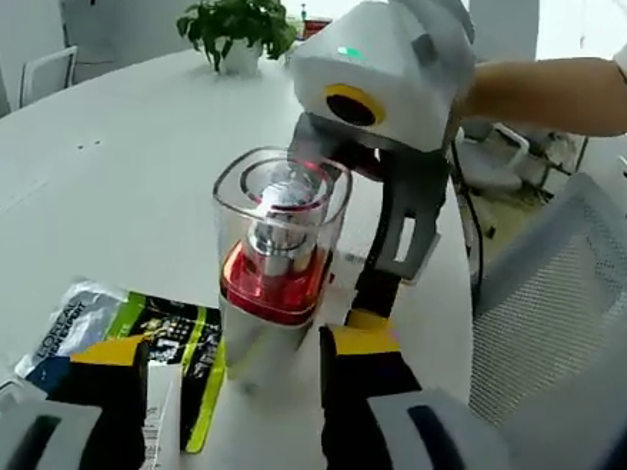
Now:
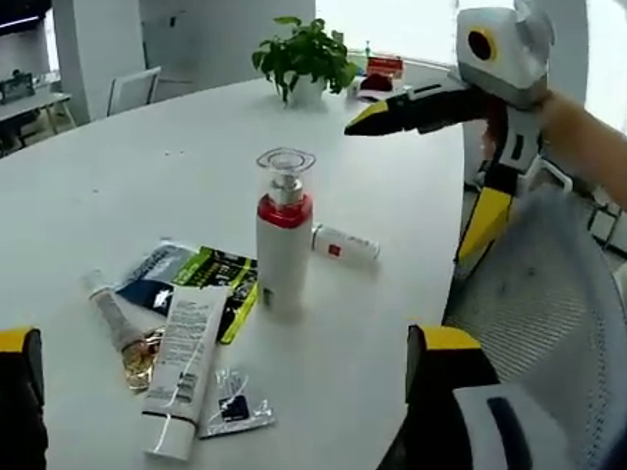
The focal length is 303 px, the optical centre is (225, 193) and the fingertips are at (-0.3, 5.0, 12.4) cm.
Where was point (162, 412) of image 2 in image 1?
out of view
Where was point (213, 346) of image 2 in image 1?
[178, 461]
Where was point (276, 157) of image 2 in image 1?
[257, 185]
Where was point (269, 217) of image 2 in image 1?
[255, 303]
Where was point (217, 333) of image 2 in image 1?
[180, 439]
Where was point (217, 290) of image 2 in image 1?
[167, 371]
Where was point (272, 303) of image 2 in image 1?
[256, 391]
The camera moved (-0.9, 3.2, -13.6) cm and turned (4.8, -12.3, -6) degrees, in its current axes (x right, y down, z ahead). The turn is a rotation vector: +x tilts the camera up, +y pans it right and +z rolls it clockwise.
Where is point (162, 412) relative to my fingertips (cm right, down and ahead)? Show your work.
Match in image 1: out of view, so can't triangulate
Estimated depth ≈ 17.8 cm
Right of the camera ≈ -4.7 cm
Down from the camera ≈ 16.3 cm
Offset = (right, down, depth) − fingertips = (-4.7, 16.3, 17.8) − (-0.3, 5.0, 12.4) = (-4.4, 11.3, 5.4) cm
Is that point where the fingertips would close? no
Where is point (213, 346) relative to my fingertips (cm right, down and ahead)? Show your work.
Match in image 1: (178, 461)
Lens distortion: too large to triangulate
Estimated depth ≈ 24.6 cm
Right of the camera ≈ -1.1 cm
Down from the camera ≈ 13.7 cm
Offset = (right, down, depth) − fingertips = (-1.1, 13.7, 24.6) − (-0.3, 5.0, 12.4) = (-0.8, 8.7, 12.2) cm
Is that point where the fingertips would close? no
